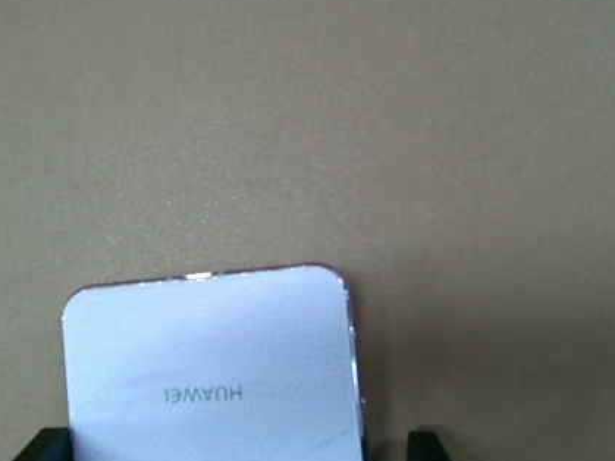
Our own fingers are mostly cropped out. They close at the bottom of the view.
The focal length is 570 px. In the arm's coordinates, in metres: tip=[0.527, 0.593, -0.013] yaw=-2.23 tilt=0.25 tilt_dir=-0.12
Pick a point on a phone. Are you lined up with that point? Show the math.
Phone: at (215, 397)
Going straight down, the gripper lands at: (245, 445)
Gap right in the picture ≈ -0.003 m
Gap up in the picture ≈ 0.018 m
Picture right, in the arm's axes = (cos(yaw), sin(yaw)) = (cos(-2.23), sin(-2.23)) = (-0.612, -0.790)
Picture up, in the arm's axes = (-sin(yaw), cos(yaw)) = (0.790, -0.612)
Move = gap right × picture right + gap up × picture up = -0.003 × (-0.612, -0.790) + 0.018 × (0.790, -0.612) = (0.016, -0.009) m
Target = tip + move = (0.527, 0.593) + (0.016, -0.009) = (0.543, 0.584) m
Distance to move = √(0.016² + (-0.009)²) = 0.018 m
Lined up (within 0.02 m)? 0.018 < 0.02, so yes
